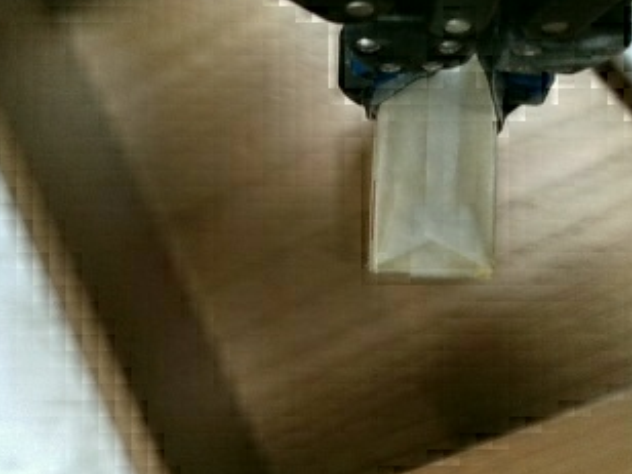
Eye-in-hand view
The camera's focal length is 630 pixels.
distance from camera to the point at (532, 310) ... 9.0 inches
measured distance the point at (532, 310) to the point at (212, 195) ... 4.9 inches
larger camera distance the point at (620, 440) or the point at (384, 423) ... The point at (384, 423)
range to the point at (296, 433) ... 9.5 inches
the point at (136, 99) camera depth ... 9.6 inches
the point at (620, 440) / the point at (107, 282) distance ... 5.4 inches
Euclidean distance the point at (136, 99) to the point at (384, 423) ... 6.1 inches
